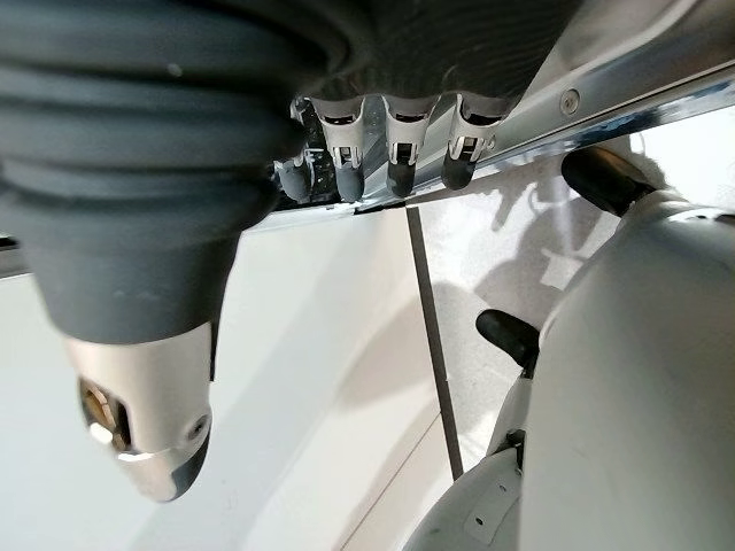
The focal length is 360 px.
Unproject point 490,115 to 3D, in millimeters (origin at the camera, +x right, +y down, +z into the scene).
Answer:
(44, -54, 113)

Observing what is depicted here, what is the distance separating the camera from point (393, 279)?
1.965 feet

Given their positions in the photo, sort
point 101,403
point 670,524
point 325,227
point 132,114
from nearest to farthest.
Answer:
point 132,114 → point 101,403 → point 670,524 → point 325,227

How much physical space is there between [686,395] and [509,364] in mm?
617

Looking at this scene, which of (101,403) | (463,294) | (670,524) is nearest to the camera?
(101,403)

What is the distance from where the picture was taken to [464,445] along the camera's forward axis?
765 mm

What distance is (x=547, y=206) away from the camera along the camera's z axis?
1.934 feet

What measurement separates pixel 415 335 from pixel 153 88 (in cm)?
62.5

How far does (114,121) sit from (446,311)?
2.413 ft

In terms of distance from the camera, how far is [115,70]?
0.039 m

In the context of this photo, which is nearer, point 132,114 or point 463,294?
point 132,114

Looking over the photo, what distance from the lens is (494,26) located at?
6.3cm

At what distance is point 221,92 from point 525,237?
2.167 feet

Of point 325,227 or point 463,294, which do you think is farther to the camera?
point 463,294

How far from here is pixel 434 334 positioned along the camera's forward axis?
28.55 inches

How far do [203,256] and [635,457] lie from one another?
13.2 centimetres

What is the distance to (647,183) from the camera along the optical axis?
51.1 cm

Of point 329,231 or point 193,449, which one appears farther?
point 329,231

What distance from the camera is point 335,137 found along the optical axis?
0.151 metres

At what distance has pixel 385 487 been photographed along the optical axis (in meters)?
0.531

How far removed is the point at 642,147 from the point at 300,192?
0.565 meters

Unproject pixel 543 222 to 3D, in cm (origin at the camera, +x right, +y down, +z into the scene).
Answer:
(32.0, -11.4, 59.9)

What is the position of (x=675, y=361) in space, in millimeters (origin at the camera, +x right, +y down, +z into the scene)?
(107, 23, 119)
